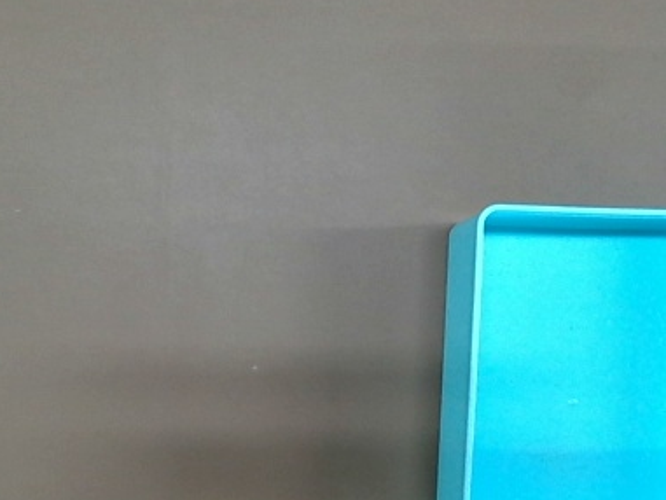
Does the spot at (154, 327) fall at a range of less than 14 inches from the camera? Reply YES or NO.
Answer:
NO
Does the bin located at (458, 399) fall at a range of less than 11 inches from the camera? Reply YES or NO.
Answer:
NO
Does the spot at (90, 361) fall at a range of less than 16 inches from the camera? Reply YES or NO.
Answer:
NO
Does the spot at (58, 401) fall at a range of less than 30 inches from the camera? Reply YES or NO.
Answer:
YES
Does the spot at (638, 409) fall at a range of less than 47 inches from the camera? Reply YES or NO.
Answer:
YES
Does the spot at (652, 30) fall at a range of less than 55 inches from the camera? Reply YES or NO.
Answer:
YES
